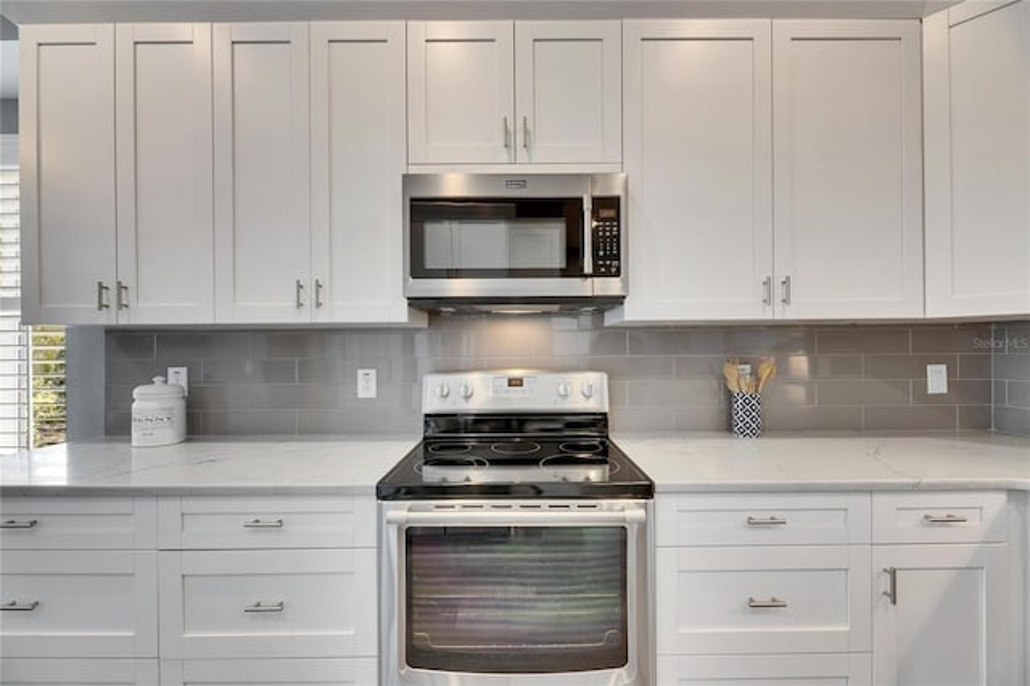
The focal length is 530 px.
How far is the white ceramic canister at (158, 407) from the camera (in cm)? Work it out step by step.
Edges: (158, 375), (158, 446)
Actual size ≈ 25.5 cm
Size in the image = 446 − 375 = 71 px
Distance = focal length × actual size ÷ size in the image = 530 × 25.5 ÷ 71 = 190.4 cm
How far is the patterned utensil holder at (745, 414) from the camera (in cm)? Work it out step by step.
Edges: (745, 391), (745, 438)
Actual size ≈ 17.3 cm
Size in the image = 438 − 391 = 47 px
Distance = focal length × actual size ÷ size in the image = 530 × 17.3 ÷ 47 = 195.1 cm
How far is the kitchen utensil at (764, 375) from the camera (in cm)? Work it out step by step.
Edges: (764, 359), (762, 392)
Actual size ≈ 12.5 cm
Size in the image = √((764 − 762)² + (392 − 359)²) = 33 px
Distance = focal length × actual size ÷ size in the image = 530 × 12.5 ÷ 33 = 200.8 cm
